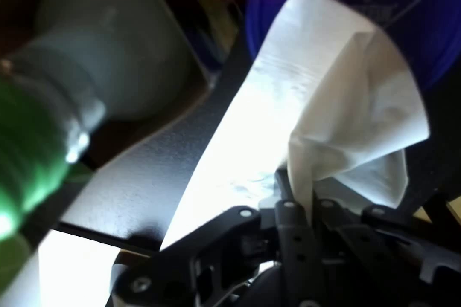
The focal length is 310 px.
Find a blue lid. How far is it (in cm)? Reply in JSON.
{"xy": [430, 26], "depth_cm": 16.5}
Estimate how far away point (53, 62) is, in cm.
6.9
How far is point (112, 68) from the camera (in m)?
0.084
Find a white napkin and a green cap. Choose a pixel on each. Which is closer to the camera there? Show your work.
White napkin: pixel (325, 117), depth ≈ 14.6 cm
Green cap: pixel (14, 165), depth ≈ 4.9 cm
Depths: 4.9 < 14.6
Closer to the camera: green cap
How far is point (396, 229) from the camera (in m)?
0.111
